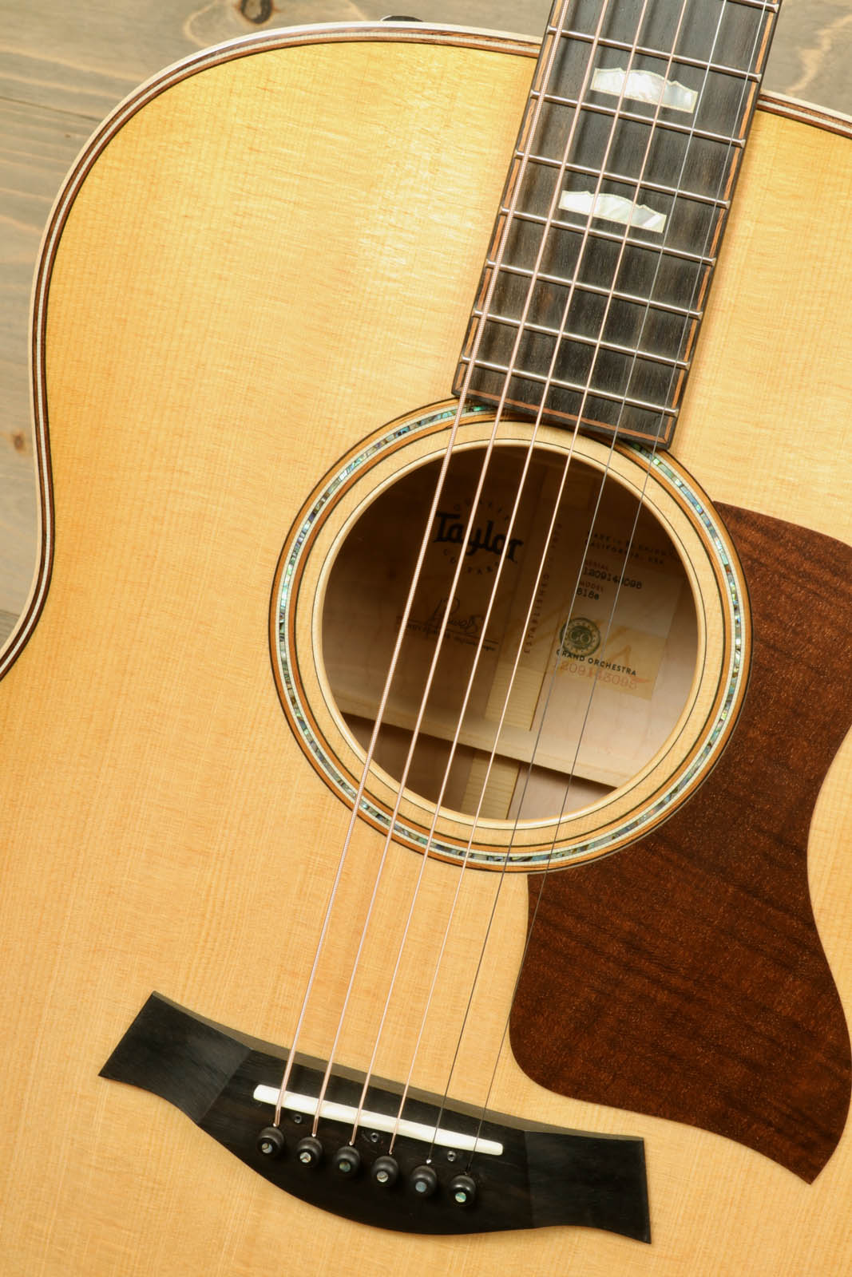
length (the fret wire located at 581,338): 0.05 meters
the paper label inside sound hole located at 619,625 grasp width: 0.04 meters
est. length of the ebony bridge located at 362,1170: 0.13 meters
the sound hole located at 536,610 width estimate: 0.12 meters
